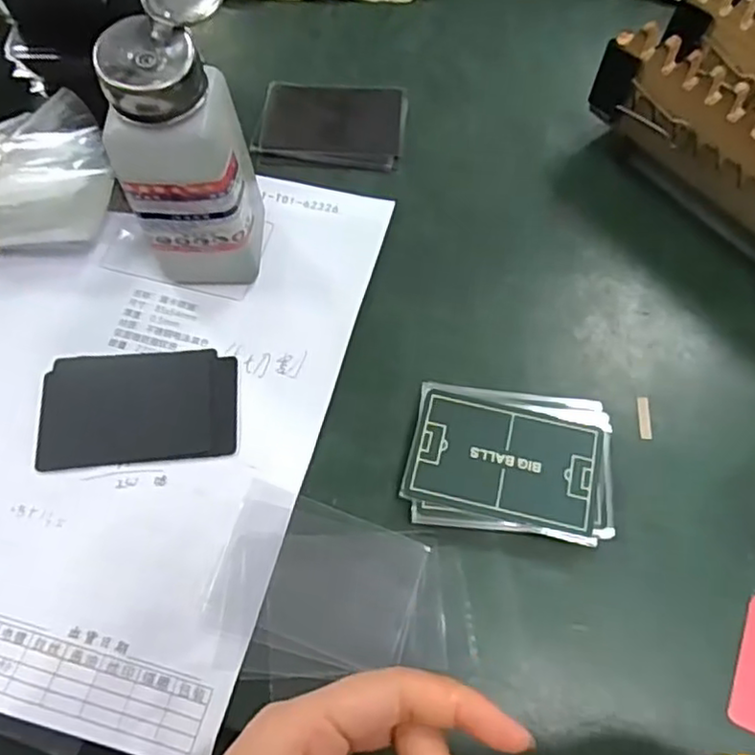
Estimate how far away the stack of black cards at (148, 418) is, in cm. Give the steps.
Edge pixels: (39, 415), (236, 404)
Physical size ≈ 10.0 cm
Size in pixels = √((236 − 39)² + (415 − 404)²) = 197 px
Focal length ≈ 650 px
Depth = focal length × physical size ÷ size in pixels = 650 × 10.0 ÷ 197 = 33.0 cm
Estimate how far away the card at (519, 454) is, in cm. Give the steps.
Edge pixels: (409, 448), (611, 476)
Physical size ≈ 9.4 cm
Size in pixels = √((611 − 409)² + (476 − 448)²) = 204 px
Depth = focal length × physical size ÷ size in pixels = 650 × 9.4 ÷ 204 = 30.0 cm
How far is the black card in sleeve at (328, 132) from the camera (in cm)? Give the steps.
Edge pixels: (260, 116), (403, 131)
Physical size ≈ 8.9 cm
Size in pixels = √((403 − 260)² + (131 − 116)²) = 144 px
Depth = focal length × physical size ÷ size in pixels = 650 × 8.9 ÷ 144 = 40.2 cm
